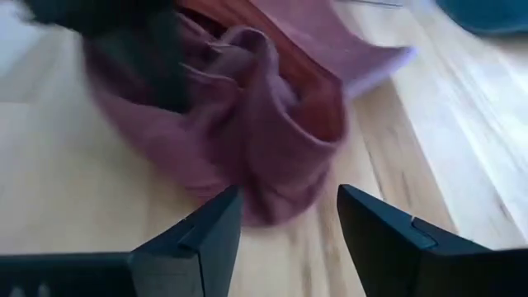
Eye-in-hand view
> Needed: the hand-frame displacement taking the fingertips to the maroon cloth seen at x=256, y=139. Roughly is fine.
left: 18 mm, up: 8 mm and forward: 45 mm
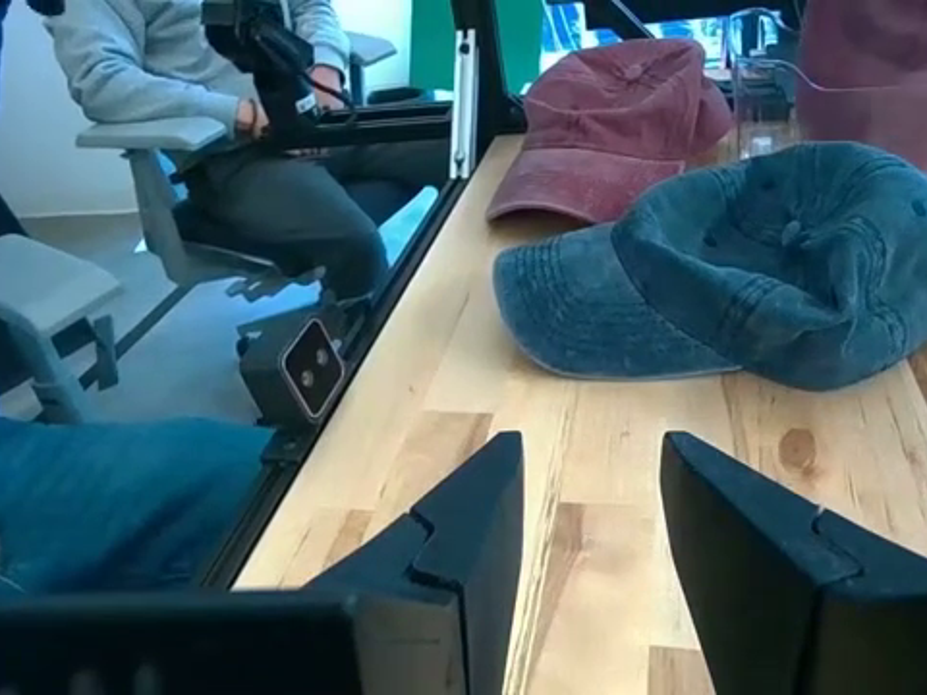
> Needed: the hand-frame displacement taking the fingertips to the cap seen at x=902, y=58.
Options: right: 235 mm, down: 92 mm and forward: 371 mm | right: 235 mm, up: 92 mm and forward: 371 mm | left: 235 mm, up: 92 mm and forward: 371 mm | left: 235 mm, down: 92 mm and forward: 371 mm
right: 235 mm, up: 92 mm and forward: 371 mm
